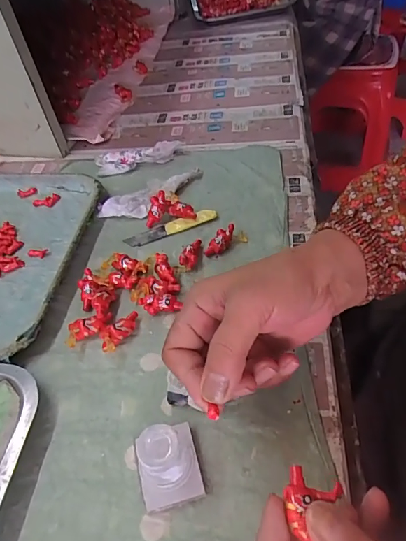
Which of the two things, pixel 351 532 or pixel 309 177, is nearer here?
pixel 351 532

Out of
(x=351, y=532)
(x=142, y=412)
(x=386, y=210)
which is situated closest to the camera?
(x=351, y=532)

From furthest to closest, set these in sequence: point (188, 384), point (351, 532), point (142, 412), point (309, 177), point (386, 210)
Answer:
point (309, 177) → point (142, 412) → point (386, 210) → point (188, 384) → point (351, 532)

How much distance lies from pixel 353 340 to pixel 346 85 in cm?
98.3

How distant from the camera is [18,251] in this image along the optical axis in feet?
1.471

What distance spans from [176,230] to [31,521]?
0.289m

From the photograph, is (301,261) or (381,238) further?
(381,238)

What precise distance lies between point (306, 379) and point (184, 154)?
343 mm

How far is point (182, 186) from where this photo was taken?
0.496 meters

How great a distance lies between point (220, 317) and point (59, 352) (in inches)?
7.04

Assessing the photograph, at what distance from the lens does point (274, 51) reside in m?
0.704

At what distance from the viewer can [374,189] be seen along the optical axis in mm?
302

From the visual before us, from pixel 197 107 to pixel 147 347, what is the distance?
0.416 m

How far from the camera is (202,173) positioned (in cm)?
50.6

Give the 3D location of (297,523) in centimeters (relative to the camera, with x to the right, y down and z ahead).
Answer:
(4.8, 13.0, 20.6)

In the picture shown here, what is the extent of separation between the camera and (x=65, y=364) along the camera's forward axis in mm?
354

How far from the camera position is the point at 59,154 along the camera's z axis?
58.2cm

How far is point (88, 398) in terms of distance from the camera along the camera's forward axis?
33.1cm

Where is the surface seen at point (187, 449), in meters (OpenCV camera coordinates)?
(-0.011, 0.126, 0.284)

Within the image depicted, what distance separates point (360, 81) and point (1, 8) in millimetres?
1015

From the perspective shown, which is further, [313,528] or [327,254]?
[327,254]

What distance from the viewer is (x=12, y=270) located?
43.0cm

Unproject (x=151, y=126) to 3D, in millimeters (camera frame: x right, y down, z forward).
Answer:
(-77, -216, 604)
